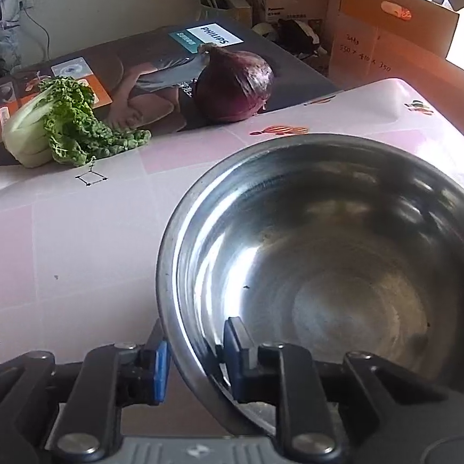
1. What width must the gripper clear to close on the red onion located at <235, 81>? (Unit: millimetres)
About 84 mm
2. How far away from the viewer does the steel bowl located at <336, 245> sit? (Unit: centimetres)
About 18.8 cm
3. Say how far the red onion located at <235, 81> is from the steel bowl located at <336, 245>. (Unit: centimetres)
About 30.0 cm
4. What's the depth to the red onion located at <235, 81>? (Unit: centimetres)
About 42.7 cm
